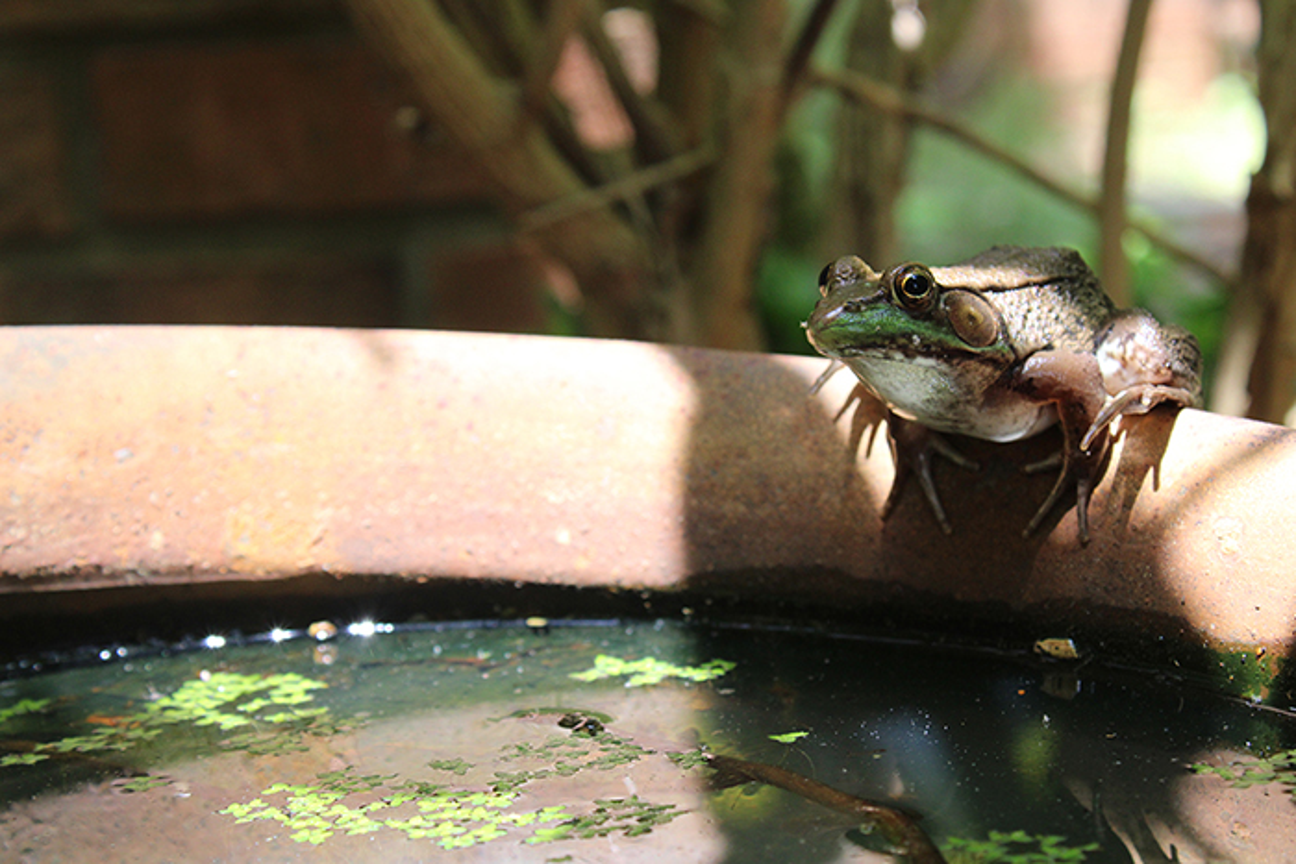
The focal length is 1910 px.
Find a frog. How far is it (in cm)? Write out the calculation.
Location: (1000, 361)
Endpoints: (808, 332), (1200, 391)
Size in pixels = sqrt((1200 - 808)^2 + (391 - 332)^2) = 396 px
Real size ≈ 7.5 cm
Distance from the camera = focal length * real size / size in pixels = 1910 * 7.5 / 396 = 36.2 cm
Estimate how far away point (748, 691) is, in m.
0.356
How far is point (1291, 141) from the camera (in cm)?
45.8
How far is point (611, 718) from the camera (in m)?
0.347
